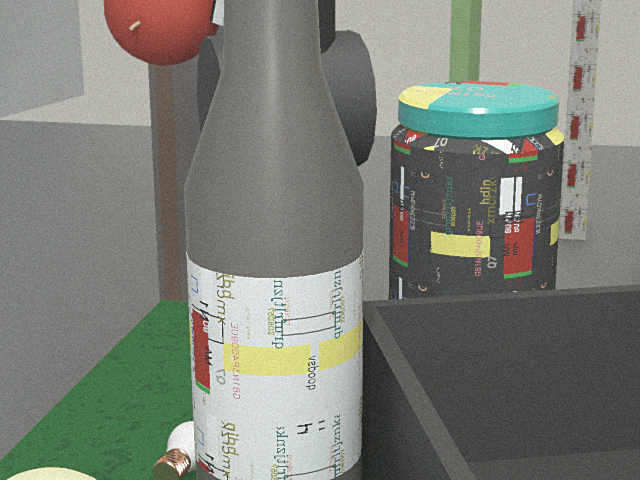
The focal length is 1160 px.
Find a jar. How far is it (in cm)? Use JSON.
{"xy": [474, 190], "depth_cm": 53.1}
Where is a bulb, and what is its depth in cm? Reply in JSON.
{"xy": [177, 454], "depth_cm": 46.4}
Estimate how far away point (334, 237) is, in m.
0.370
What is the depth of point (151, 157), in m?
4.667
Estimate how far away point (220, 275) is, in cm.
37.1
